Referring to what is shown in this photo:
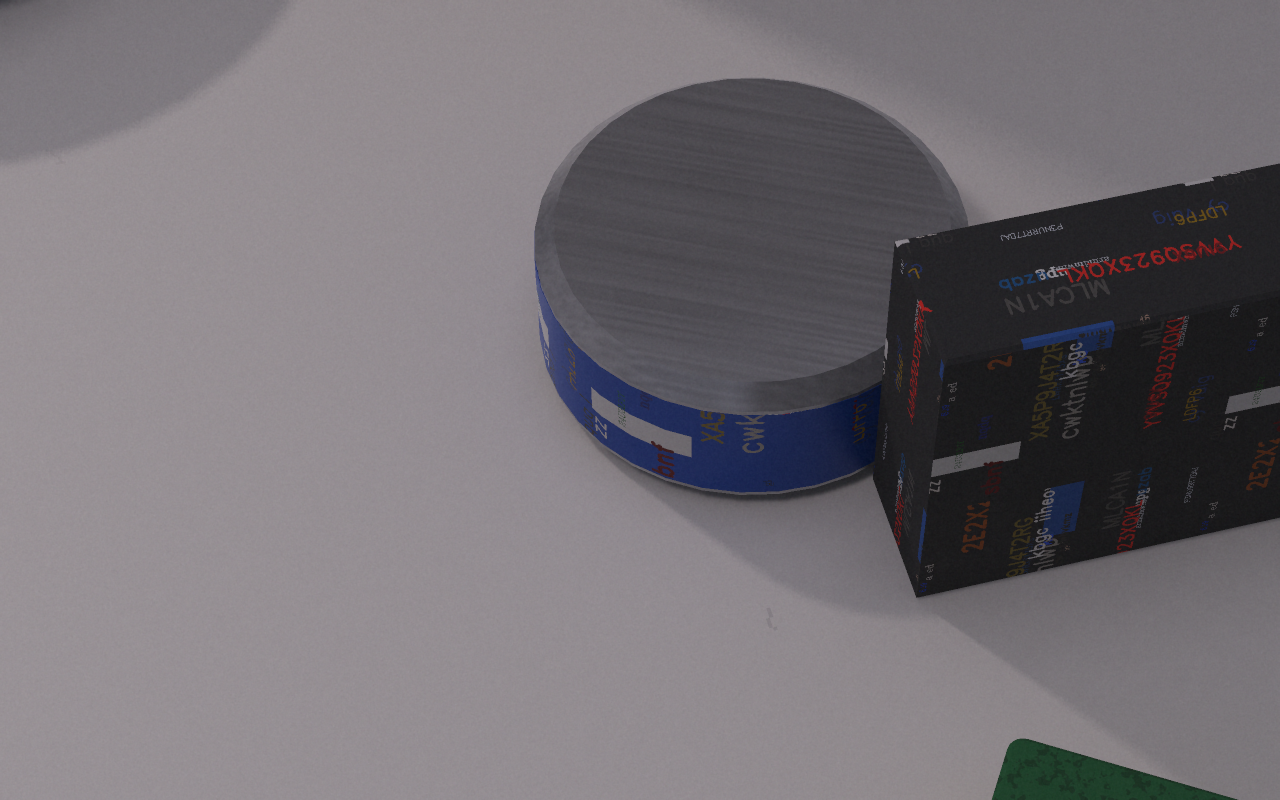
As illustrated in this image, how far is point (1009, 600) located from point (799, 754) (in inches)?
2.07

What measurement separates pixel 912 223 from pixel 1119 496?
67 millimetres

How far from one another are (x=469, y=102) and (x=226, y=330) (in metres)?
0.079

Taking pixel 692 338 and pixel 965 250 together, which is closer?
pixel 965 250

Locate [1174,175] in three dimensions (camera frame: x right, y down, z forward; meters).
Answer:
(0.114, -0.048, 0.593)

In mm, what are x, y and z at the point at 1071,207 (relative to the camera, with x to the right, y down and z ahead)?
(76, -34, 492)

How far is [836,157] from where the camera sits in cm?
55.1

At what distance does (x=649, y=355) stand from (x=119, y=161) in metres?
0.144

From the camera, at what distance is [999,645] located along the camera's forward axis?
52.4cm

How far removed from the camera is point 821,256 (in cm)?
53.6

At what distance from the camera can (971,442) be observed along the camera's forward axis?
492mm

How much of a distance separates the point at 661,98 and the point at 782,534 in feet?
0.302

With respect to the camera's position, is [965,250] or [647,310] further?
[647,310]

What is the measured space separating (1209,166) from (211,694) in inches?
9.39

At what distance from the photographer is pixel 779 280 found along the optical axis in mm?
533

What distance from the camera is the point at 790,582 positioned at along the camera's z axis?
1.750ft

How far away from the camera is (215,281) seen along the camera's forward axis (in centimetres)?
58.0

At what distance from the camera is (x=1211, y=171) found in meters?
0.594

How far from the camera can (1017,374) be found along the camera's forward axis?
1.572 feet

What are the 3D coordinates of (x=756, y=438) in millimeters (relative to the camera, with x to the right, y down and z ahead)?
(22, 7, 526)

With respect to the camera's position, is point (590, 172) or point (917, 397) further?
point (590, 172)
